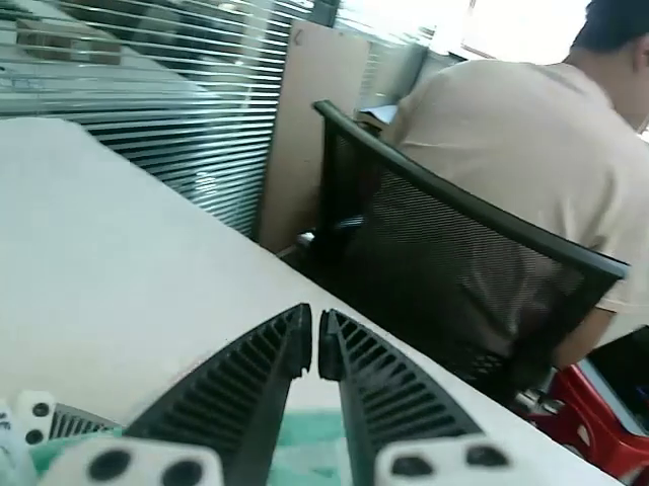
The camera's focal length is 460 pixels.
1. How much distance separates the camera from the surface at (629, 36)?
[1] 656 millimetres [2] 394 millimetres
[1] 656 millimetres
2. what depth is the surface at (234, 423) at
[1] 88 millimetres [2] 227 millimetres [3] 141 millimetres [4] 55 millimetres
[1] 88 millimetres
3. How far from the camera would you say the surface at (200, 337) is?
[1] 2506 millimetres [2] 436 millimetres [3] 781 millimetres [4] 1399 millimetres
[2] 436 millimetres
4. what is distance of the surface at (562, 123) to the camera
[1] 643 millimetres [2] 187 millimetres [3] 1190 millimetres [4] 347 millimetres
[1] 643 millimetres
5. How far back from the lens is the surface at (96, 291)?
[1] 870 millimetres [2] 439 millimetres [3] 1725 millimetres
[2] 439 millimetres
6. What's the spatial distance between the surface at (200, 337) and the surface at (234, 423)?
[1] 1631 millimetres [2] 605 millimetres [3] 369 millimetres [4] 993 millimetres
[3] 369 millimetres
